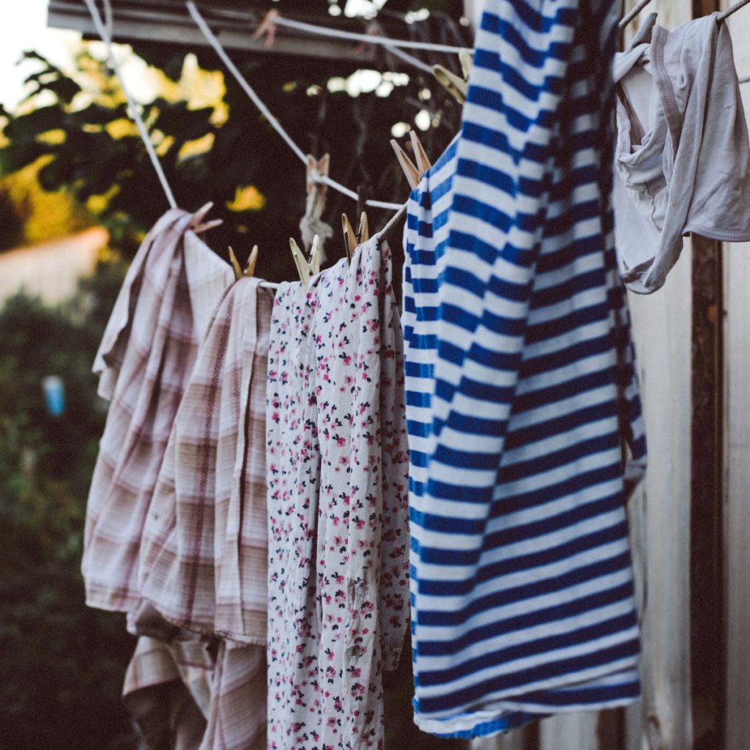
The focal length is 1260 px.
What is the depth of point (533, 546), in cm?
111.0
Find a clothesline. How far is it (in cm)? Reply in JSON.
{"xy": [365, 36], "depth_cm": 195.8}
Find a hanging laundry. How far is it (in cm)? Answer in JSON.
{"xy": [145, 395], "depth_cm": 183.8}
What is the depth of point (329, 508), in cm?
140.7
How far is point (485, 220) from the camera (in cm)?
112.1
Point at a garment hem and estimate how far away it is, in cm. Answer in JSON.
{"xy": [506, 718], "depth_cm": 115.7}
